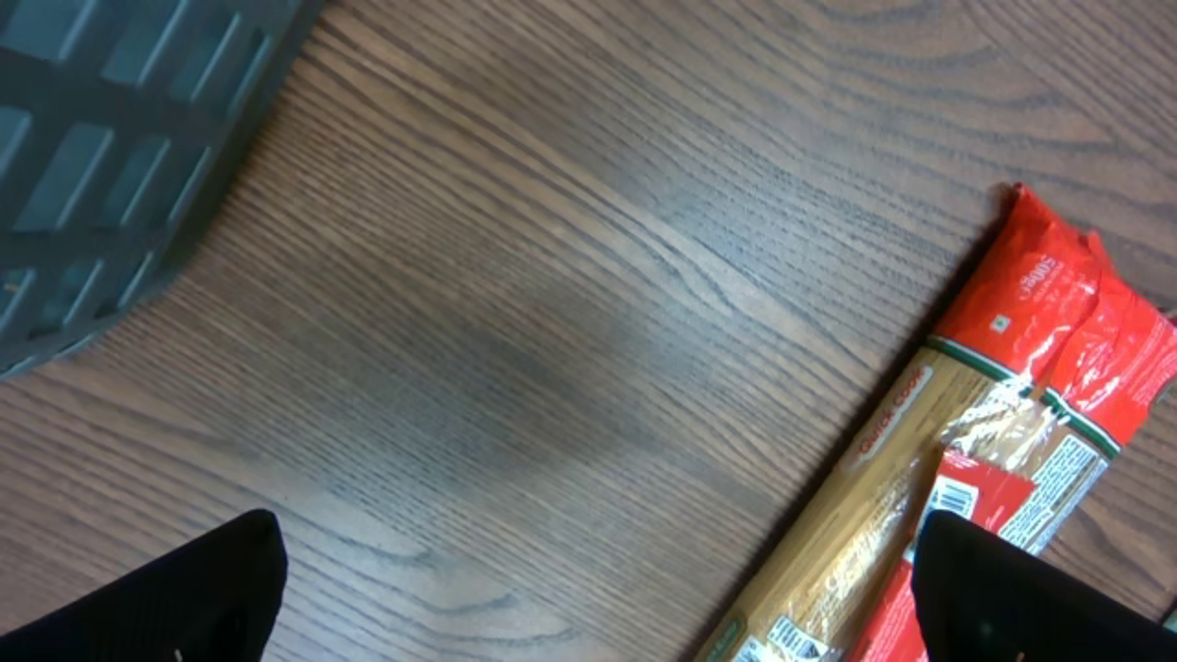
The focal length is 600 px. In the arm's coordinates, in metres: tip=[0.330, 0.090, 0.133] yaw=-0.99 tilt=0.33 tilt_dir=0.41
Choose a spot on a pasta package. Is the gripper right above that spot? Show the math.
Pasta package: at (1036, 376)
Spot straight below the gripper: (568, 369)
Offset right in the image ≈ 0.165 m
Offset up in the image ≈ 0.005 m
Image right, in the arm's axes = (cos(yaw), sin(yaw)) = (cos(-0.99), sin(-0.99)) = (0.549, -0.836)
Image up, in the arm's axes = (-sin(yaw), cos(yaw)) = (0.836, 0.549)
Move = offset right × image right + offset up × image up = 0.165 × (0.549, -0.836) + 0.005 × (0.836, 0.549) = (0.095, -0.135) m
Target = tip + move = (0.330, 0.090) + (0.095, -0.135) = (0.425, -0.045) m
Distance to move = √(0.095² + (-0.135)²) = 0.165 m
Lined up (within 0.02 m)? 0.165 ≥ 0.02, so no
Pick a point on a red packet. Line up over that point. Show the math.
Red packet: at (979, 490)
Spot straight below the gripper: (568, 369)
Offset right in the image ≈ 0.143 m
Offset up in the image ≈ -0.034 m
Image right, in the arm's axes = (cos(yaw), sin(yaw)) = (cos(-0.99), sin(-0.99)) = (0.549, -0.836)
Image up, in the arm's axes = (-sin(yaw), cos(yaw)) = (0.836, 0.549)
Move = offset right × image right + offset up × image up = 0.143 × (0.549, -0.836) + (-0.034) × (0.836, 0.549) = (0.050, -0.138) m
Target = tip + move = (0.330, 0.090) + (0.050, -0.138) = (0.380, -0.048) m
Distance to move = √(0.050² + (-0.138)²) = 0.147 m
Lined up before moving (within 0.02 m)? 0.147 ≥ 0.02, so no
